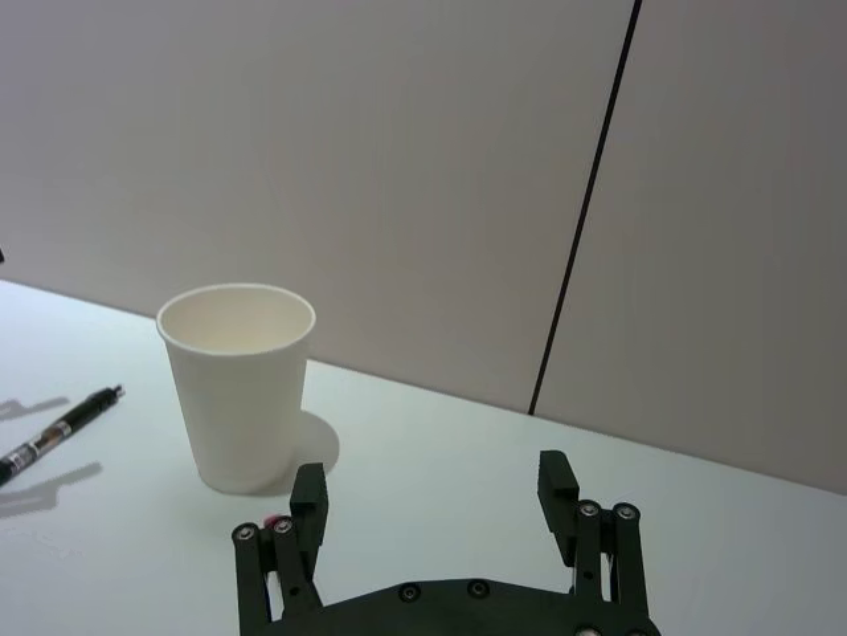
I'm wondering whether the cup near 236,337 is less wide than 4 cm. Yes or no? no
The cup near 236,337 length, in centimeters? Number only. 13.1
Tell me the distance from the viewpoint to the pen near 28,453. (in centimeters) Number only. 33.4
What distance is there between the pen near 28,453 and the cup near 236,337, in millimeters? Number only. 151
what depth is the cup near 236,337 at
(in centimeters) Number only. 34.8
